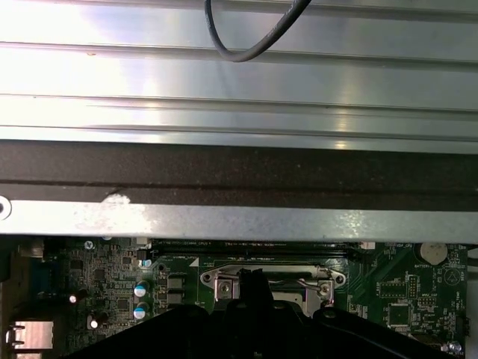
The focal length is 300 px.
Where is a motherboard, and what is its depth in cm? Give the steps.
Location: (112, 283)
Endpoints: (30, 295), (464, 299)
Size in the image = √((464 − 30)² + (299 − 295)²) = 434 px
True size ≈ 30.9 cm
Depth = focal length × true size / size in the image = 300 × 30.9 / 434 = 21.4 cm
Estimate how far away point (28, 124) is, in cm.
24.2
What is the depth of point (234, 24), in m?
0.232
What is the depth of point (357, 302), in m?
0.215
